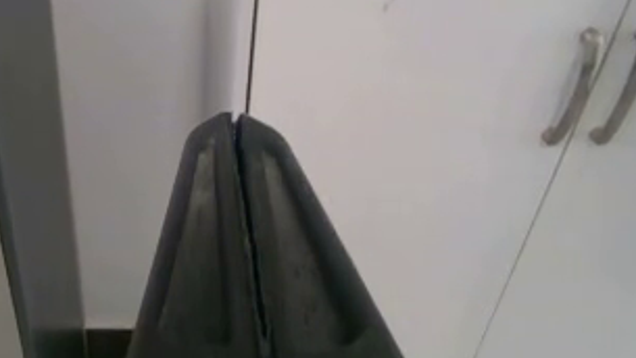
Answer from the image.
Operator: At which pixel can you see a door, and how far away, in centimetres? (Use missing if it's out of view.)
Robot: 411,159, 51.5 cm
